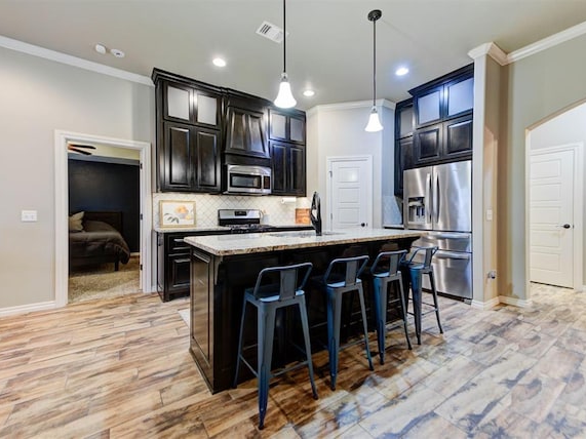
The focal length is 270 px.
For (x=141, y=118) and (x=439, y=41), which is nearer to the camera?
(x=439, y=41)

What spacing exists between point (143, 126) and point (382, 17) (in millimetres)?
3283

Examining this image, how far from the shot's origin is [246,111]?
442 cm

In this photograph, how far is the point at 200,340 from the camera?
2088mm

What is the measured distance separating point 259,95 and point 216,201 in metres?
1.87

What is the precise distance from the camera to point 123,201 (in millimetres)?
7495

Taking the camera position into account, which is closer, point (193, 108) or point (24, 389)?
point (24, 389)

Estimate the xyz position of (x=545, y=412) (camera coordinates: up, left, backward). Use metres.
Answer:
(-1.16, -1.52, -1.64)

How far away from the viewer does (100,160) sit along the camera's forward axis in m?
7.14

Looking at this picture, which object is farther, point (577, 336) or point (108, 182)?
point (108, 182)

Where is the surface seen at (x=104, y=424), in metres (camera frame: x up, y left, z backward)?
(-1.16, 1.07, -1.56)

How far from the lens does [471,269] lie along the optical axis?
344 centimetres

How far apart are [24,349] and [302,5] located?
3939mm

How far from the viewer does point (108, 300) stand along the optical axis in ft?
12.1

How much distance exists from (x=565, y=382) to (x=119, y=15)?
15.9ft

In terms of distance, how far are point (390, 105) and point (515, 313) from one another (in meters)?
3.58

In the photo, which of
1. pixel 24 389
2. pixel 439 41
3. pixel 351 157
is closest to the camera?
pixel 24 389

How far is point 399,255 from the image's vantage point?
2.26 metres

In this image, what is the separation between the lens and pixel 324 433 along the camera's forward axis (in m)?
1.49

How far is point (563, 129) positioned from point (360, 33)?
3.68m

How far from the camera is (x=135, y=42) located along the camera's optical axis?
10.1 feet

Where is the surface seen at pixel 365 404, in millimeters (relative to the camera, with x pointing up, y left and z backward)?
(-1156, -455, -1707)

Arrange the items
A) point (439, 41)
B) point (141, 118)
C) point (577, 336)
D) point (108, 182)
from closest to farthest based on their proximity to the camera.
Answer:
point (577, 336) < point (439, 41) < point (141, 118) < point (108, 182)
